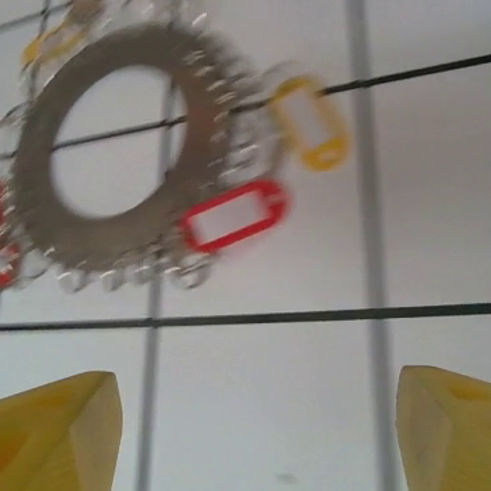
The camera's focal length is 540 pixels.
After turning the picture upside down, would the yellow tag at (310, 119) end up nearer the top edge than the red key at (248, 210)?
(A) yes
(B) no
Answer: B
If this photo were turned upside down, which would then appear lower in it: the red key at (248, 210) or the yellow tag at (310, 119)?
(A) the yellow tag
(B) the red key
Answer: A
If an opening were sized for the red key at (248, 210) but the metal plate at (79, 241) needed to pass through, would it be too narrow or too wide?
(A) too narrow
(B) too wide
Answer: A
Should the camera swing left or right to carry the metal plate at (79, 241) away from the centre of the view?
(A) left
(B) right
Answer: B
